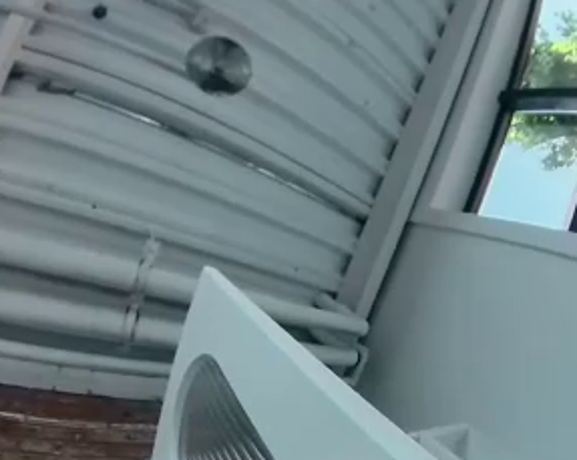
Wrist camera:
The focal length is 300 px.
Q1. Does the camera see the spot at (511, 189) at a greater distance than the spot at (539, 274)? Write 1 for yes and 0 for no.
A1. 1

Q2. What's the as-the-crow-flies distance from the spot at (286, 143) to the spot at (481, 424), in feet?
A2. 4.9 ft.

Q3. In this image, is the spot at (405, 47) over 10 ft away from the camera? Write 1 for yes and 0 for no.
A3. 0

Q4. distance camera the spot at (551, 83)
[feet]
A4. 4.8 ft.

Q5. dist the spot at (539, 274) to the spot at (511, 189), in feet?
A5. 2.6 ft.

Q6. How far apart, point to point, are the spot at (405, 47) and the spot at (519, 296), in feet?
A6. 5.0 ft.

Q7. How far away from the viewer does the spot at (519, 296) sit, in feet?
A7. 3.1 ft.

